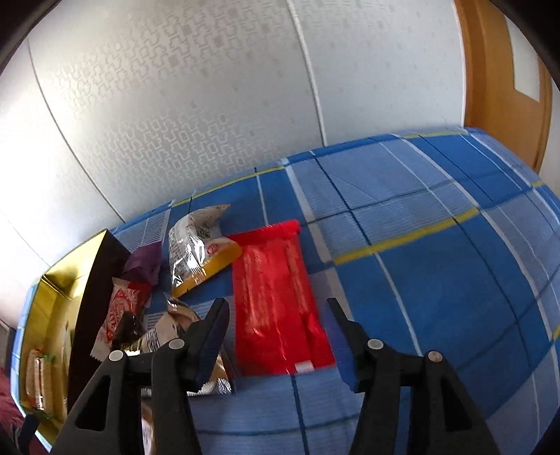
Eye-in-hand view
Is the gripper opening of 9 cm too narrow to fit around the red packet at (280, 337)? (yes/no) no
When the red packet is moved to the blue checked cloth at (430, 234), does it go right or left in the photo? right
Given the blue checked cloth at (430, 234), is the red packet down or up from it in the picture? down
